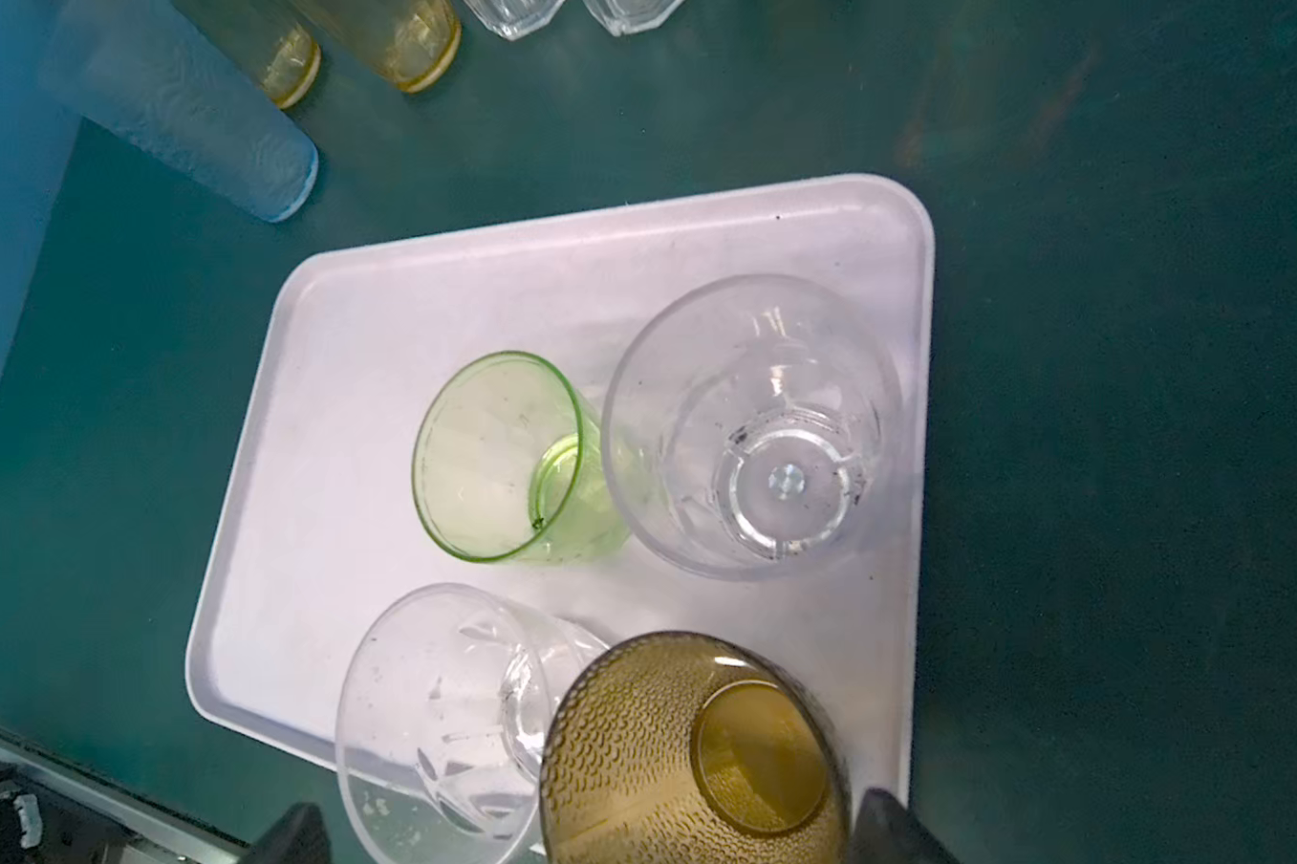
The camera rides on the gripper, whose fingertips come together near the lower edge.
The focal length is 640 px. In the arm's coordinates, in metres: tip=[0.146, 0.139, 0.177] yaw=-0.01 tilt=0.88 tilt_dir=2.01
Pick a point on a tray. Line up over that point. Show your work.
Tray: at (381, 316)
Where the gripper would land: (774, 737)
Gap right in the image ≈ -0.213 m
Gap up in the image ≈ 0.217 m
Image right, in the arm's axes = (cos(yaw), sin(yaw)) = (cos(-0.01), sin(-0.01)) = (1.000, -0.010)
Image up, in the arm's axes = (-sin(yaw), cos(yaw)) = (0.010, 1.000)
Move = gap right × image right + gap up × image up = -0.213 × (1.000, -0.010) + 0.217 × (0.010, 1.000) = (-0.211, 0.219) m
Target = tip + move = (0.146, 0.139) + (-0.211, 0.219) = (-0.065, 0.358) m
Length of the move = √((-0.211)² + 0.219²) = 0.304 m
Lined up already (within 0.02 m)? 0.304 ≥ 0.02, so no
